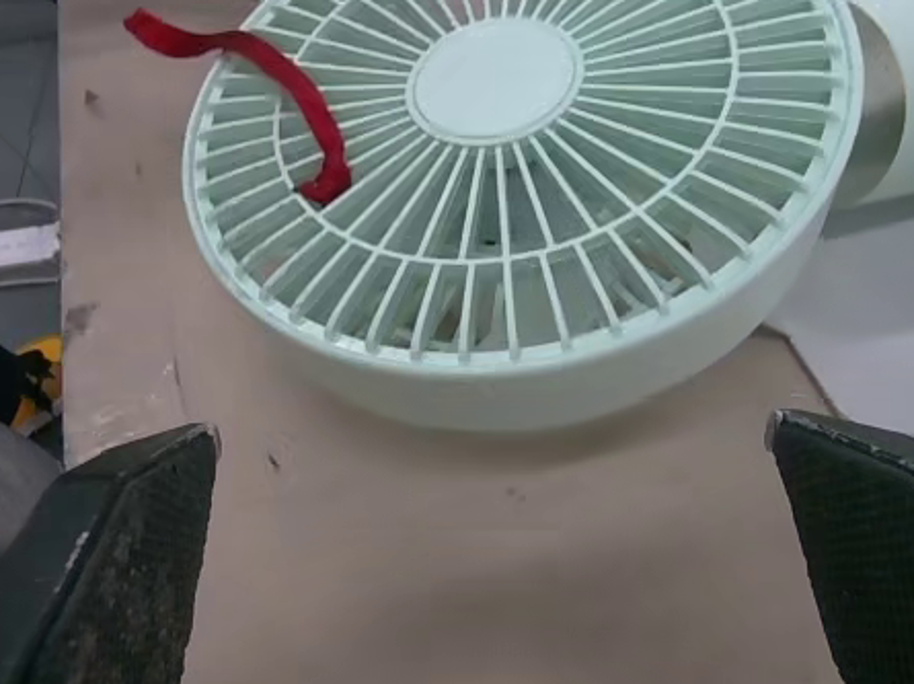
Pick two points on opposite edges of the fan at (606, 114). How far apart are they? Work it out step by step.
Physical size ~ 13.7 cm
Edges: (232, 293), (844, 1)
Size in pixels = sqrt((844 - 232)**2 + (293 - 1)**2) = 678 px
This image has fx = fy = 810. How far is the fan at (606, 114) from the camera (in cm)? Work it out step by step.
Depth = focal length * physical size / size in pixels = 810 * 13.7 / 678 = 16.4 cm
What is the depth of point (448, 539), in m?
0.19
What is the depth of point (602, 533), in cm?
18.8
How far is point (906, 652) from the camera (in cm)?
7.3
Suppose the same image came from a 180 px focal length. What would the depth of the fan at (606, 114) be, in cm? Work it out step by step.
Depth = focal length * physical size / size in pixels = 180 * 13.7 / 678 = 3.6 cm
